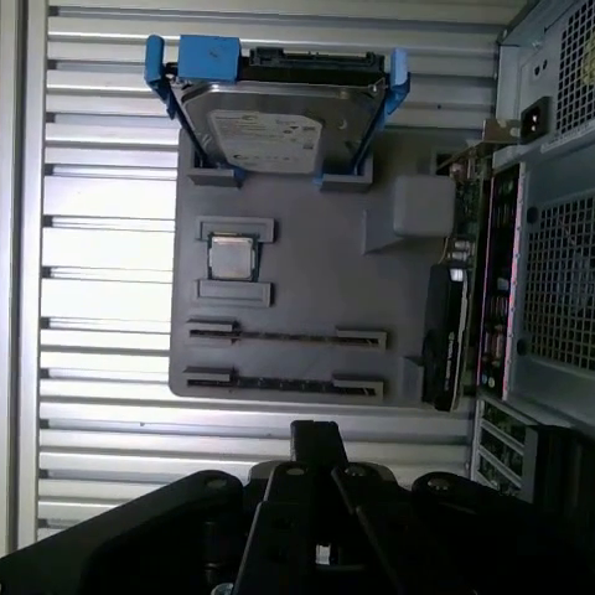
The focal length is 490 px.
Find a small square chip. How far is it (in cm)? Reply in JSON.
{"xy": [231, 259], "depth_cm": 36.0}
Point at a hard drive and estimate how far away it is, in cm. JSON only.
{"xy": [273, 124], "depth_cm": 25.9}
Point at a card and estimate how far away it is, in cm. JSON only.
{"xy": [446, 341], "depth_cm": 30.0}
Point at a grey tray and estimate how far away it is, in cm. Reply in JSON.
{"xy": [304, 279], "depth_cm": 36.8}
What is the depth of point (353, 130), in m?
0.266
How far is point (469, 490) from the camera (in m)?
0.107
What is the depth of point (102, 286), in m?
0.377
